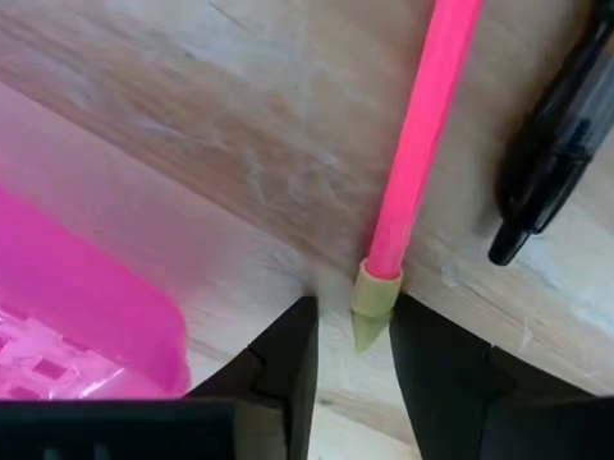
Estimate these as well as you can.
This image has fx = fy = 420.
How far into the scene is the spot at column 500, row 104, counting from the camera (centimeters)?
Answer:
~6.9 cm
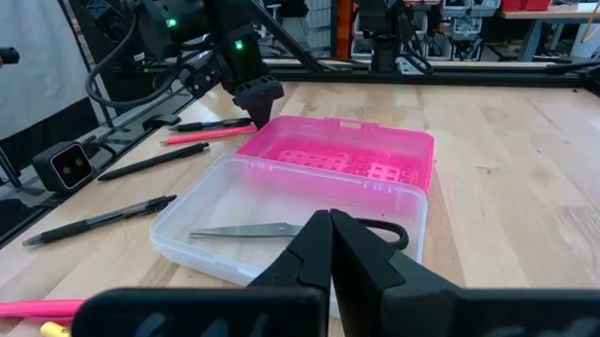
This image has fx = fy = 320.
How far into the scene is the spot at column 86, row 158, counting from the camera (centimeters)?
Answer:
~38.9 cm
